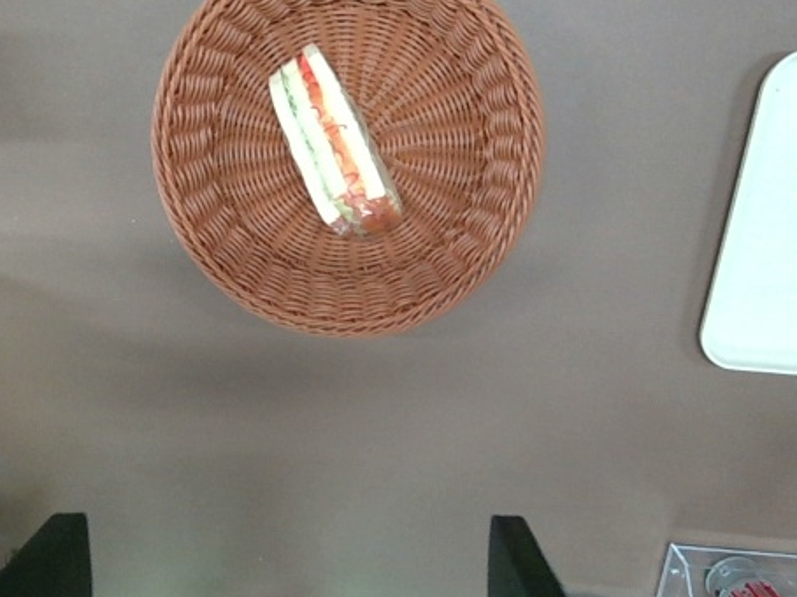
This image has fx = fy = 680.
Operator: If the basket at 220,194 gets towed away from the middle of the image, which side goes last, left or right?
Robot: Right
Operator: If a list named the sandwich as the bulky one and the basket at 220,194 as the compact one, would the list contain an error?
Robot: Yes
Operator: Which side should I shove the basket at 220,194 from, right or left, so it slides out of the frame across the closer side edge?
Robot: Right
Operator: A case fits the sandwich snugly. Would there be room to spare if the basket at 220,194 were put in it instead?
Robot: No
